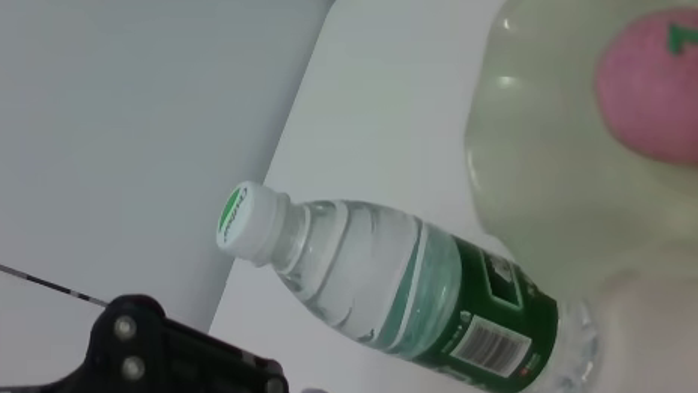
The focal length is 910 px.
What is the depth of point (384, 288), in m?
0.380
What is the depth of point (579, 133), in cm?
45.6
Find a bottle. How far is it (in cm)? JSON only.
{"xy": [399, 289], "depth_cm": 38.0}
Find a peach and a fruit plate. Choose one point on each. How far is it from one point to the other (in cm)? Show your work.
Peach: pixel (650, 83), depth ≈ 37.4 cm
Fruit plate: pixel (542, 128), depth ≈ 46.2 cm
Gap across the image ≈ 2.8 cm
Depth gap = 46.2 − 37.4 = 8.8 cm
Total distance = √(gap across the image² + depth gap²) = √(2.8² + 8.8²) = 9.2 cm
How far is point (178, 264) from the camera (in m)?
0.841
